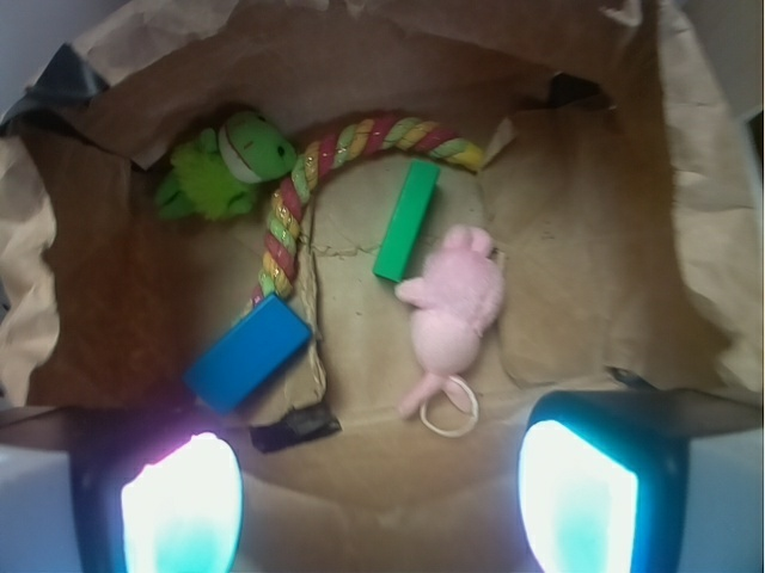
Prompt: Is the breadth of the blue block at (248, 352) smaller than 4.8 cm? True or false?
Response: true

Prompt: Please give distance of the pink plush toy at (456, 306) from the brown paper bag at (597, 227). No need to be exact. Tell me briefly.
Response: Just about 10 cm.

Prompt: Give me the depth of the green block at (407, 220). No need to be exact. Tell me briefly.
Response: Estimated at 20 cm.

